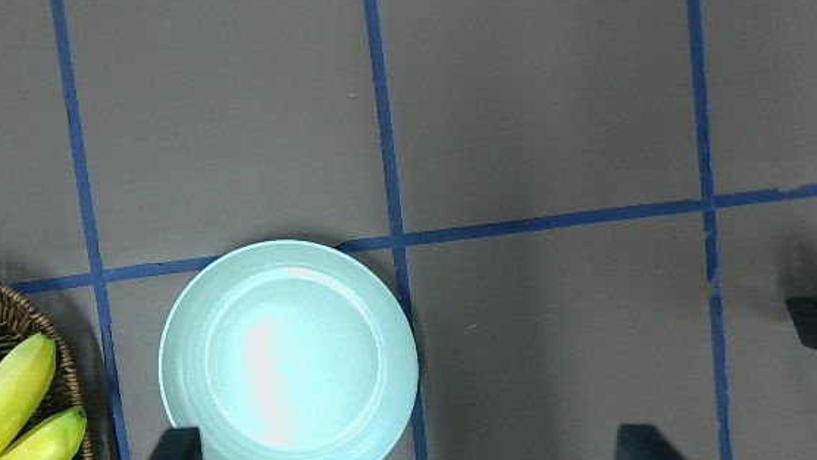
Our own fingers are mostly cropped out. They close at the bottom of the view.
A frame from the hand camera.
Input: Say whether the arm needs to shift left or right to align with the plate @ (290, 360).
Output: left
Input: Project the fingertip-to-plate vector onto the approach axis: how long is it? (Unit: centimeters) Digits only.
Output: 35.9
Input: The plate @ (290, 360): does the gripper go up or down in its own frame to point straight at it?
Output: down
